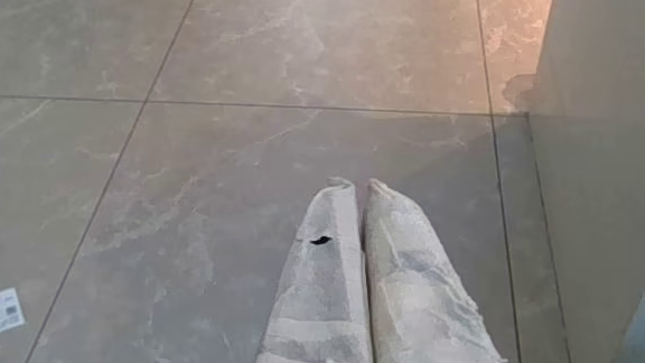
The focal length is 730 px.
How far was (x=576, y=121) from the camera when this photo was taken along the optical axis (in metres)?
0.952

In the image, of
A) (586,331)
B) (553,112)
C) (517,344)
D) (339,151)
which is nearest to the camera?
(586,331)

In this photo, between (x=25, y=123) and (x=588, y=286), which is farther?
(x=25, y=123)

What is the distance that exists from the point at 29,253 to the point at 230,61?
566mm

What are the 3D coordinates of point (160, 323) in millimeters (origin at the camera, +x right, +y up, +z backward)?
(-211, -185, -931)

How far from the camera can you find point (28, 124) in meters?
1.265

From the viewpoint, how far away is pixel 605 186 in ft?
2.635

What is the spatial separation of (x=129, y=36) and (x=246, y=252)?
2.211 feet

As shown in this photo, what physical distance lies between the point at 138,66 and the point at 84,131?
8.39 inches

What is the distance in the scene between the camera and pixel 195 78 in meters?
1.374

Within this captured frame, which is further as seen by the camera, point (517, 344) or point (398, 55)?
point (398, 55)

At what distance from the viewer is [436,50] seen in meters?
1.432

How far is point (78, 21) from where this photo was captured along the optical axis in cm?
154.7

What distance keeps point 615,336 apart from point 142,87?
3.073 feet

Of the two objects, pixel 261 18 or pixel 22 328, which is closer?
pixel 22 328

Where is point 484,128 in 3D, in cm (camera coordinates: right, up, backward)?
(26.7, 8.6, -124.7)

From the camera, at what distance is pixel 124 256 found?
3.347 feet

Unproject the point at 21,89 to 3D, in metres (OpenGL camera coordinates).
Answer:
(-0.561, 0.171, -1.353)

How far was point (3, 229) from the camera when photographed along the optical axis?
1.065 meters

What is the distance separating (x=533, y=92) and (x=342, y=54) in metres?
0.379

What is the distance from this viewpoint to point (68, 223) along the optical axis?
107.3 centimetres

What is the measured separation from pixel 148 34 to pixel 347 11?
413 millimetres

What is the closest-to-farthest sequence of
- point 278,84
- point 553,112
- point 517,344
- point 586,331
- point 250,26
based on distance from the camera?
point 586,331
point 517,344
point 553,112
point 278,84
point 250,26
